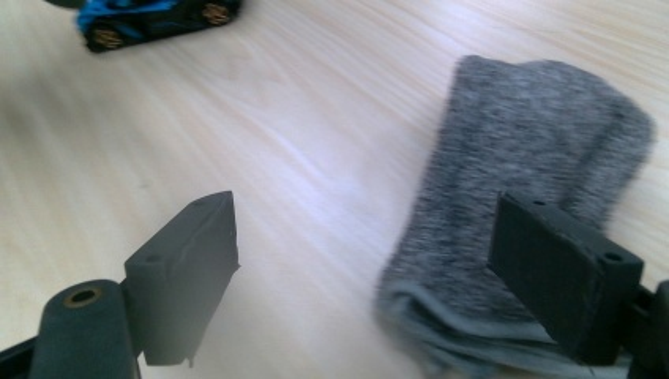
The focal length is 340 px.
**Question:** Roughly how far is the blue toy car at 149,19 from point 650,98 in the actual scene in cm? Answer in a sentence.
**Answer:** The 3D distance between the blue toy car at 149,19 and point 650,98 comes to 34.0 cm.

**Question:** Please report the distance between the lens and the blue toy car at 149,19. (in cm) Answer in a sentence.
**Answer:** The camera is separated from the blue toy car at 149,19 by 26.4 cm.

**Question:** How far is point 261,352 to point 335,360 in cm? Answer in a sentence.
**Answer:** The segment joining point 261,352 and point 335,360 has a length of 3.3 cm.

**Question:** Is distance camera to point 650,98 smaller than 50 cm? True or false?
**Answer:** True.

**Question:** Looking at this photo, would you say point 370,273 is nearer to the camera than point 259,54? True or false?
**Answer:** True.

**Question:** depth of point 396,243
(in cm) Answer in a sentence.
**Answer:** Seen from the camera, point 396,243 lies at a depth of 16.7 cm.

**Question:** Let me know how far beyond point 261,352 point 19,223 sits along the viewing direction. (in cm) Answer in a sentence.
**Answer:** Compared with point 261,352, point 19,223 is farther from the lens by 5.3 cm.

